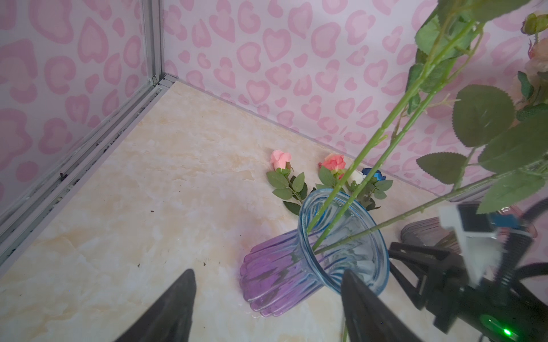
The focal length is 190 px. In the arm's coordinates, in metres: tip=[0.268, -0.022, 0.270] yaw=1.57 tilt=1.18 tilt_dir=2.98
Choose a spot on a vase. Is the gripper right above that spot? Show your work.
Vase: at (282, 271)
Spot straight below the gripper: (198, 318)
Gap right in the picture: about 0.074 m
Gap up in the picture: about 0.037 m
Picture right, in the arm's axes = (cos(yaw), sin(yaw)) = (cos(1.57), sin(1.57)) = (0.001, 1.000)
Picture up, in the arm's axes = (-sin(yaw), cos(yaw)) = (-1.000, 0.001)
Move = gap right * picture right + gap up * picture up = 0.074 * (0.001, 1.000) + 0.037 * (-1.000, 0.001) = (-0.037, 0.074) m
Target = tip + move = (0.268, -0.022) + (-0.037, 0.074) = (0.231, 0.052) m
Length of the move = sqrt((-0.037)^2 + 0.074^2) = 0.083 m
Lined up (within 0.02 m)? 0.083 >= 0.02, so no
